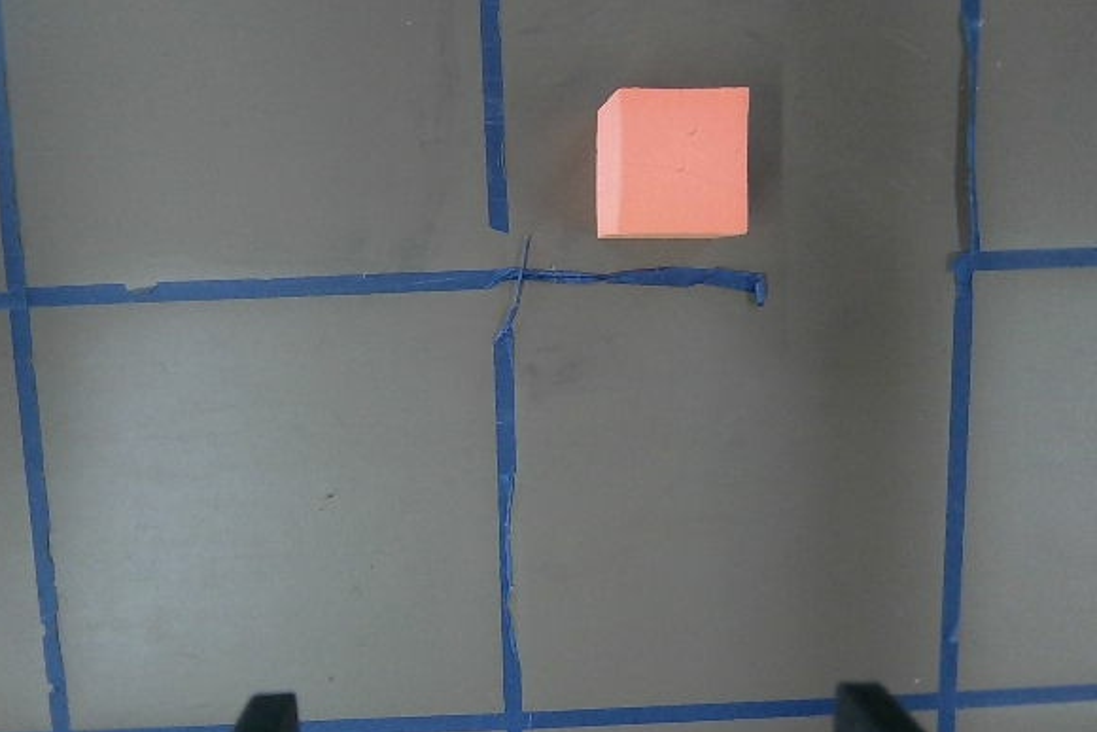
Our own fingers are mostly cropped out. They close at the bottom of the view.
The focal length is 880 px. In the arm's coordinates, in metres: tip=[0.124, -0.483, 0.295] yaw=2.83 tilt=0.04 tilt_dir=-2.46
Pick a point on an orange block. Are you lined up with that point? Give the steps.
Orange block: pixel (670, 144)
Where the gripper would land: (509, 464)
Error right in the image ≈ 0.070 m
Error up in the image ≈ 0.150 m
Image right, in the arm's axes = (cos(yaw), sin(yaw)) = (cos(2.83), sin(2.83)) = (-0.952, 0.307)
Image up, in the arm's axes = (-sin(yaw), cos(yaw)) = (-0.307, -0.952)
Move = error right · image right + error up · image up = 0.070 · (-0.952, 0.307) + 0.150 · (-0.307, -0.952) = (-0.113, -0.121) m
New position = tip + move = (0.124, -0.483) + (-0.113, -0.121) = (0.011, -0.604) m
Distance to move = √((-0.113)² + (-0.121)²) = 0.166 m
Lined up (within 0.02 m)? 0.166 ≥ 0.02, so no
